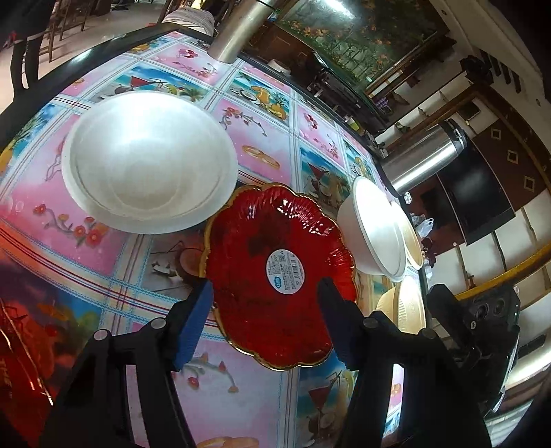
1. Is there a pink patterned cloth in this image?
yes
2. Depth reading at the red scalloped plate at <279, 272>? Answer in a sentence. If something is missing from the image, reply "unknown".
That's 19.2cm.
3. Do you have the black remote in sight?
no
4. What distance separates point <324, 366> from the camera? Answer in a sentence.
That's 17.4cm.
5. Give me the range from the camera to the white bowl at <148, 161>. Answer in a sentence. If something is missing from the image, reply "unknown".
Its depth is about 16.1cm.
